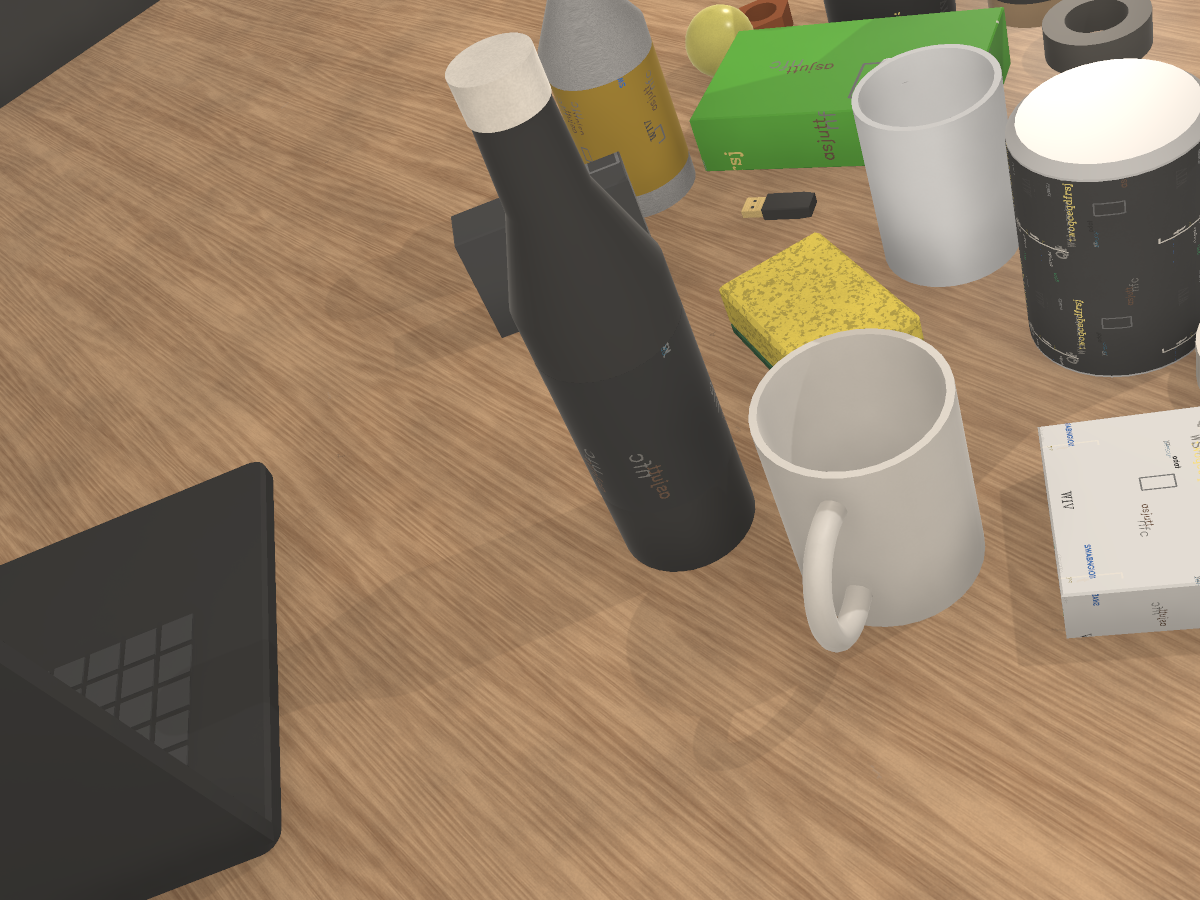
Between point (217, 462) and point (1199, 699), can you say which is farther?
point (217, 462)

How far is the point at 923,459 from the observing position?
432mm

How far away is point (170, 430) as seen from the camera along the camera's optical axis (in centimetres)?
73.7

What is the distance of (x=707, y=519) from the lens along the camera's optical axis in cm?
52.3

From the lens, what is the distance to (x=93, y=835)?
46.6 cm

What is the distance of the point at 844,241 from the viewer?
0.654 m

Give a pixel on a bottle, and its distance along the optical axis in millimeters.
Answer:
[603,322], 446 millimeters

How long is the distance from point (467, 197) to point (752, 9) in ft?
0.714

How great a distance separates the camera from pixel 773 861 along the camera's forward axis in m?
0.442

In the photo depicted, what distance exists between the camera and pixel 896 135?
55.3 cm

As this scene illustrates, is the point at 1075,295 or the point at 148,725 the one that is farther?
the point at 148,725

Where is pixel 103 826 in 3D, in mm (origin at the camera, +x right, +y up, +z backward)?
(-180, -136, -463)

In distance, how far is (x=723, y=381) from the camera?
2.012ft

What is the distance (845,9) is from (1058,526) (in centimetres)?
39.4

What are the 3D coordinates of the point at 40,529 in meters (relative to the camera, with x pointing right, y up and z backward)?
(-0.312, -0.044, -0.714)

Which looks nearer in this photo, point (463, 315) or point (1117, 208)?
point (1117, 208)

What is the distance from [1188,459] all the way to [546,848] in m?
0.274

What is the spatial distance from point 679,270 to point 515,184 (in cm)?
27.0
